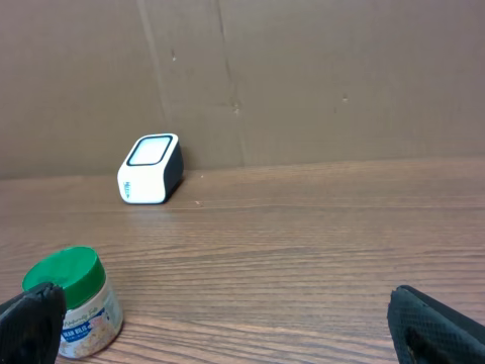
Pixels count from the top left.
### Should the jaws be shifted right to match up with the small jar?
no

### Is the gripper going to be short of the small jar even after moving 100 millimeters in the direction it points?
yes

